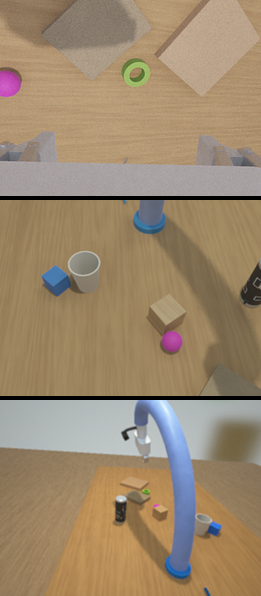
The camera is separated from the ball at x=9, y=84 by 0.34 meters.
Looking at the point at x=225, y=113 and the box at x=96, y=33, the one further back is the point at x=225, y=113.
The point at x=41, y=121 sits 0.43 meters from the camera.
